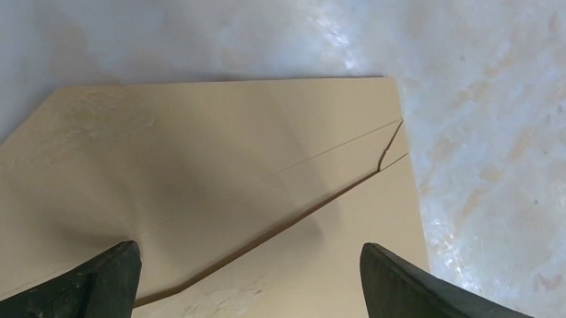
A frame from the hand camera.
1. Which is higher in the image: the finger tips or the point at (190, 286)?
The finger tips.
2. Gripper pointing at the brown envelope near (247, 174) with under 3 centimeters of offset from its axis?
Yes.
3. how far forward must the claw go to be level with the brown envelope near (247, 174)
24 millimeters.
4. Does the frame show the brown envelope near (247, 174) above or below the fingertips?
Above.
